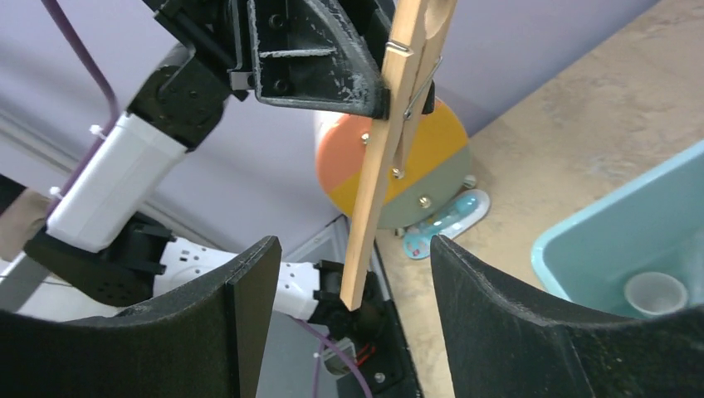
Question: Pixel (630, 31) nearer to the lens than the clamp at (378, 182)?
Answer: no

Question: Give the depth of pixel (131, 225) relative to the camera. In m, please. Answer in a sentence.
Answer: From the viewpoint of this photo, pixel (131, 225) is 0.412 m away.

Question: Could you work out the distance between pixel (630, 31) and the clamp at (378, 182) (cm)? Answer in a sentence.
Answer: Measured in 3D, the distance from pixel (630, 31) to the clamp at (378, 182) is 69.3 cm.

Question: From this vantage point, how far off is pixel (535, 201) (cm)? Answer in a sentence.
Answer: Pixel (535, 201) lies at roughly 53.0 cm from the camera.

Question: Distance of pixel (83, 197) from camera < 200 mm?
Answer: no

